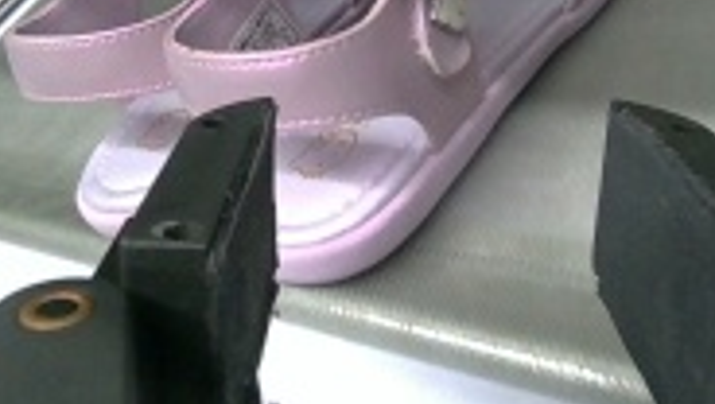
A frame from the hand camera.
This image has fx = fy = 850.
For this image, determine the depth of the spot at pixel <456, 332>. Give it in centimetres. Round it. About 17 centimetres.
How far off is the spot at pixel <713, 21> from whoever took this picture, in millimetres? 198 millimetres from the camera.
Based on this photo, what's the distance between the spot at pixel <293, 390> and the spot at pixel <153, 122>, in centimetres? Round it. approx 10 centimetres
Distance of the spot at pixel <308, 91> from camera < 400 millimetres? yep
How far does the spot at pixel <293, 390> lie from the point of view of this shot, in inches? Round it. Somewhere near 7 inches.
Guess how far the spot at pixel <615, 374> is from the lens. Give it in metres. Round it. It's roughly 0.15 metres from the lens.
